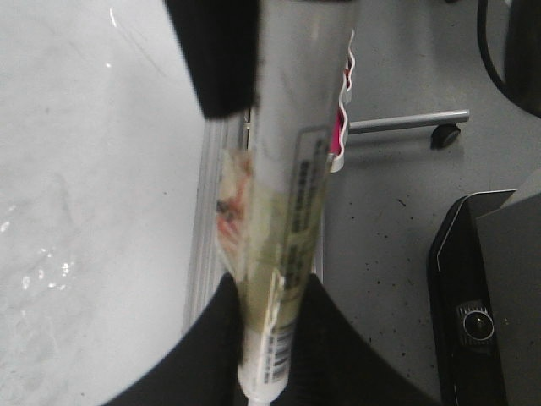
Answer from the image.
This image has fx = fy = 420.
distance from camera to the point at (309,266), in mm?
98

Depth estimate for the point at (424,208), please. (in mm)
1028

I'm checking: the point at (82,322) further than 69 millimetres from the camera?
Yes.

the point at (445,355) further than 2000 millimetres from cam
No.

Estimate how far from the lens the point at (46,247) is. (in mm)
165

